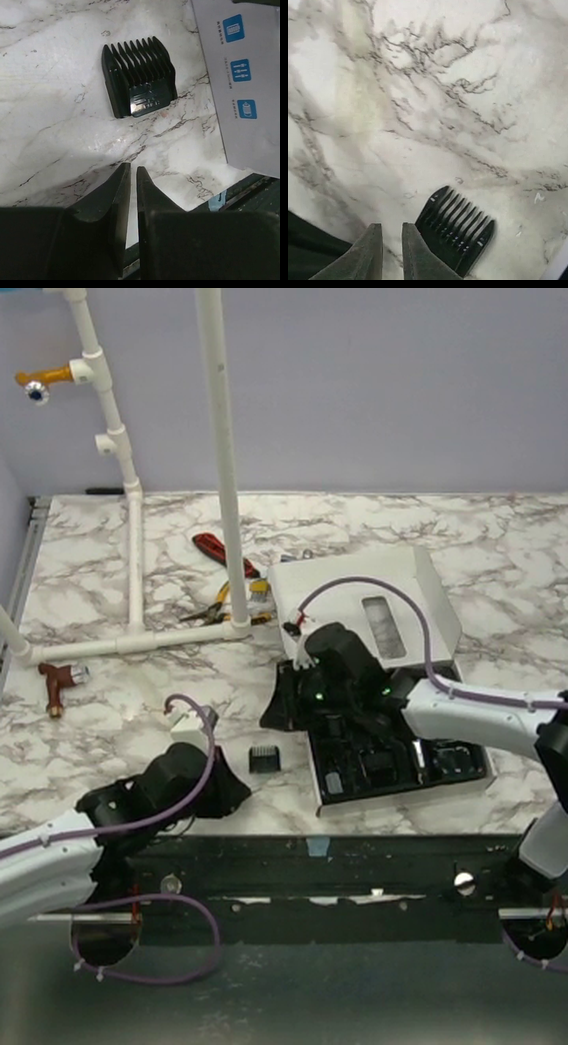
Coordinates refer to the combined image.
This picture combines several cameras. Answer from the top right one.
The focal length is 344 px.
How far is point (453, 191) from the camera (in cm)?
23.2
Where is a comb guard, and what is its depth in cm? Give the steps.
Location: (455, 227)
Edges: (424, 207), (482, 252)
Span in pixels = sqrt((482 - 424)**2 + (252 - 207)**2) = 73 px
True span ~ 4.8 cm
Depth = focal length * true span / span in pixels = 344 * 4.8 / 73 = 22.6 cm
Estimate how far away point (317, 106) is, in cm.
30.6
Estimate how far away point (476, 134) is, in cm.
21.9
